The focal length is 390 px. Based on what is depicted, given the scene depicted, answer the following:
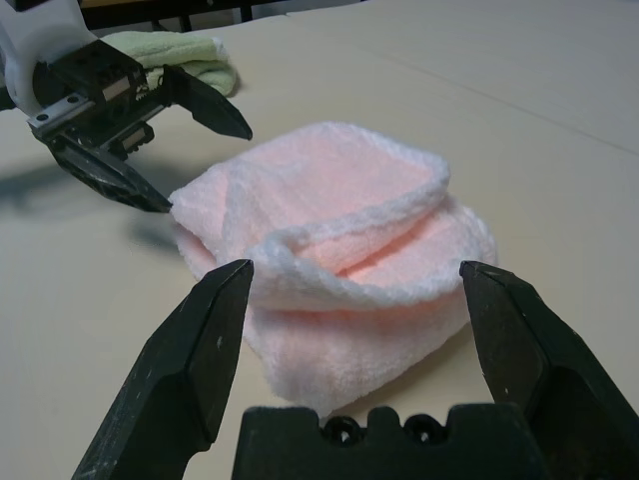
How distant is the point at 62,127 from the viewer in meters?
0.236

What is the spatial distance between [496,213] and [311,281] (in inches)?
7.82

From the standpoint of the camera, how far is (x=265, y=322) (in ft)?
0.628

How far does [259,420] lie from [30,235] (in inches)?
11.52

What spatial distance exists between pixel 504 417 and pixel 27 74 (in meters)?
0.309

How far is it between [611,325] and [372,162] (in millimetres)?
164

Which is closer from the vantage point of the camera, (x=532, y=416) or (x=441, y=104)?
(x=532, y=416)

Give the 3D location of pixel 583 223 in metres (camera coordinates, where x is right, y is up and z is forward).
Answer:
(0.202, 0.012, 0.292)

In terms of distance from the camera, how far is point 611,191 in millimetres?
325

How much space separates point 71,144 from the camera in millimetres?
235

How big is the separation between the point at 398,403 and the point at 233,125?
0.676ft

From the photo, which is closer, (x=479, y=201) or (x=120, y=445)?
(x=120, y=445)

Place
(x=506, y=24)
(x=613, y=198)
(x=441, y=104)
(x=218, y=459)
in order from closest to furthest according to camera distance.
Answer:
(x=218, y=459) → (x=613, y=198) → (x=441, y=104) → (x=506, y=24)

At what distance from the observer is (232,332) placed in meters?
0.109

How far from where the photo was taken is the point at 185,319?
0.092m

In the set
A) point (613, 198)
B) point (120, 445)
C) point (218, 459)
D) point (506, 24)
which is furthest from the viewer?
point (506, 24)

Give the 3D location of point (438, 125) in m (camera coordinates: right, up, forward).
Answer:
(0.134, 0.122, 0.420)

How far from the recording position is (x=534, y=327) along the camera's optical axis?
0.085 m

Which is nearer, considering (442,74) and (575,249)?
(575,249)

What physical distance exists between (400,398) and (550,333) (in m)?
0.124

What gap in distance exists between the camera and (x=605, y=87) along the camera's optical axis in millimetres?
510

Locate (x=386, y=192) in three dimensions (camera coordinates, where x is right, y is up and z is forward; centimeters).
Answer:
(4.1, 2.7, 22.3)

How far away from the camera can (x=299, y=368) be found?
18.0 cm
